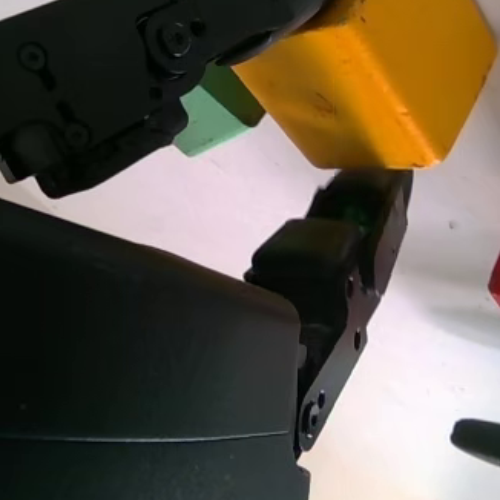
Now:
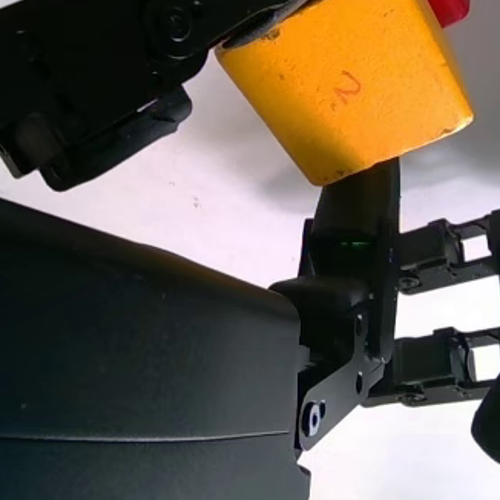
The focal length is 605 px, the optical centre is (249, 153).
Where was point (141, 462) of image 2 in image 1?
on the gripper
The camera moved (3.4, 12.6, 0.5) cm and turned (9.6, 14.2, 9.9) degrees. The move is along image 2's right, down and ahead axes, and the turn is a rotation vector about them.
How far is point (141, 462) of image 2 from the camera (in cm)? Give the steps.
Match in image 1: it moves with the camera, so can't triangulate
Depth ≈ 6.8 cm
